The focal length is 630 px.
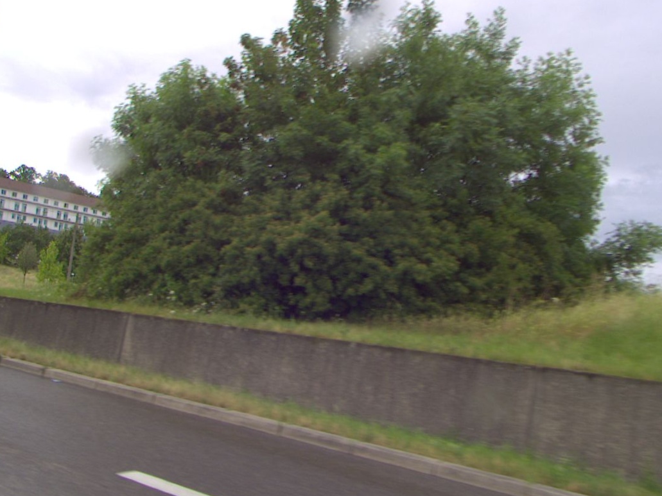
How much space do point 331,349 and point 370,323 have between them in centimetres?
326

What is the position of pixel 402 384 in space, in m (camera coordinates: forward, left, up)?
(9.10, -1.03, -1.89)

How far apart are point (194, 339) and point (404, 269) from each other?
4349mm

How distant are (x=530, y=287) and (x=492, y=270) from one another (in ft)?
2.89

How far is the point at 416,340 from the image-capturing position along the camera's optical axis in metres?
11.1

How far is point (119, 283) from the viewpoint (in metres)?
14.3

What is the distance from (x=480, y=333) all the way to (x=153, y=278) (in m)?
7.01

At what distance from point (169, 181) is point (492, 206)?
7751 mm

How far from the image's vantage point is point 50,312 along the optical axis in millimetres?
13053

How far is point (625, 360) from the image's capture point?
8.99m

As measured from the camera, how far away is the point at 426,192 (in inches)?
576

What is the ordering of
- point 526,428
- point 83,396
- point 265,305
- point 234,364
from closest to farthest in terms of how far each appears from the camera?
point 526,428 < point 83,396 < point 234,364 < point 265,305

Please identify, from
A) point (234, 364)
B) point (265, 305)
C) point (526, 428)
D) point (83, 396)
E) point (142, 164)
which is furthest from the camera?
point (142, 164)

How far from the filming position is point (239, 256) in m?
12.8

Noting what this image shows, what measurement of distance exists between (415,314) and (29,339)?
829cm

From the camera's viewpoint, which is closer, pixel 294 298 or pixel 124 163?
pixel 294 298

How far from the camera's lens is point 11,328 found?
13481 mm

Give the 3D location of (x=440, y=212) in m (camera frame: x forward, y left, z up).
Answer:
(14.46, -2.42, 0.74)

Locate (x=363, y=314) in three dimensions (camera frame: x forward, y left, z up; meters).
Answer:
(13.33, -0.66, -1.35)

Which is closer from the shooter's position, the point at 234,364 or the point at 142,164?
the point at 234,364

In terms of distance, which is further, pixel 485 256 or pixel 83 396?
pixel 485 256

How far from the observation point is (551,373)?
8.25 meters

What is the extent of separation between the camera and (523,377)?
8.40 meters
